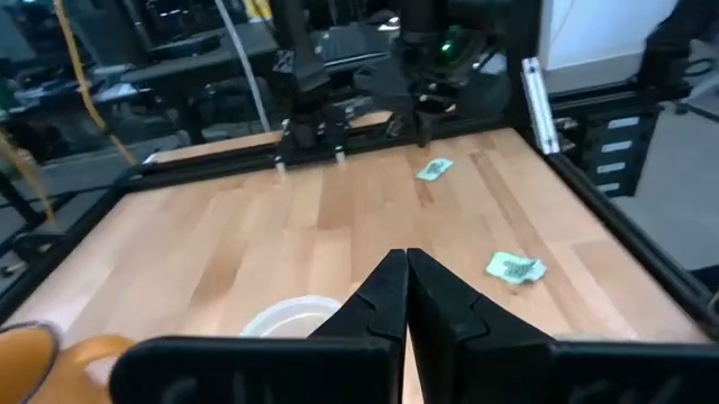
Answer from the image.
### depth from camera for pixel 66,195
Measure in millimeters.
around 2819mm

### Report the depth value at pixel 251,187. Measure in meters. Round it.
around 0.62m

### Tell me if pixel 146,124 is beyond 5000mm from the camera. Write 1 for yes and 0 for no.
0

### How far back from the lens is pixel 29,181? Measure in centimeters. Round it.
around 284cm

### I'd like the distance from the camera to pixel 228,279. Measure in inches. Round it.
around 17in

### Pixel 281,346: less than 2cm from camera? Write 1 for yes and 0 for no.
0

